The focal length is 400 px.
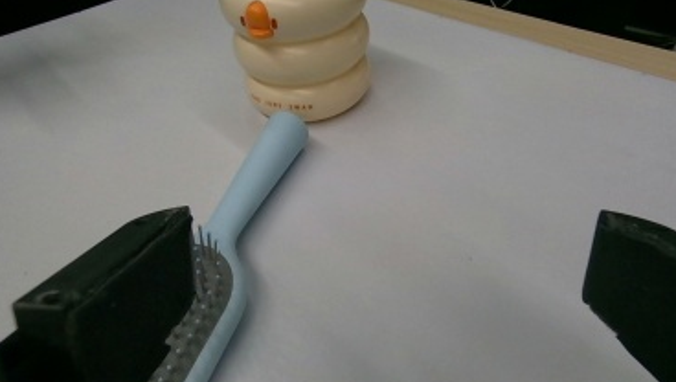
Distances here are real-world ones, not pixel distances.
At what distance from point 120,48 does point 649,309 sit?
0.519 m

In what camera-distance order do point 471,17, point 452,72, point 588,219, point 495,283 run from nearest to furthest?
point 495,283 < point 588,219 < point 452,72 < point 471,17

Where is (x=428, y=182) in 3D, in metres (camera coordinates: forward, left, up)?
(0.253, -0.058, 0.005)

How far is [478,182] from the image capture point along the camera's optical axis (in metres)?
0.248

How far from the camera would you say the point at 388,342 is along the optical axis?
0.185 meters

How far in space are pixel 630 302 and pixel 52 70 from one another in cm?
52.7

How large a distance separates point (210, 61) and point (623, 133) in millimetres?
364

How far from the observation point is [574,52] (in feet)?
1.255

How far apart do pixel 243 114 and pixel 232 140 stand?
3.4cm

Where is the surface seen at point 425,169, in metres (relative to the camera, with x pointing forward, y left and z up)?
(0.261, -0.057, 0.014)

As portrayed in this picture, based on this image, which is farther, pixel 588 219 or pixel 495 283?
pixel 588 219

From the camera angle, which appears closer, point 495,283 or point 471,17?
point 495,283

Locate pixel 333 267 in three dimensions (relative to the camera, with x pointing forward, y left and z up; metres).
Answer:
(0.218, 0.002, -0.041)

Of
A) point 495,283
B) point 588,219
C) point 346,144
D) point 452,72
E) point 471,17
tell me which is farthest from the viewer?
point 471,17

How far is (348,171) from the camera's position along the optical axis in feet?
0.882

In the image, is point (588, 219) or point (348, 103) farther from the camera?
point (348, 103)

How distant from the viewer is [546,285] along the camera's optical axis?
19.4 centimetres

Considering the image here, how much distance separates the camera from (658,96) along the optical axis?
290mm

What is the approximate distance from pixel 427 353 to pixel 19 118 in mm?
402

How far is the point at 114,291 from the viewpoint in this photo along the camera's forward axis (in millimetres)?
63

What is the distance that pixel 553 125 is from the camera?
0.279m

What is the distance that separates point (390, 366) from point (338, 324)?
0.032 metres

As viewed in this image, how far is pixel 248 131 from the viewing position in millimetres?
314
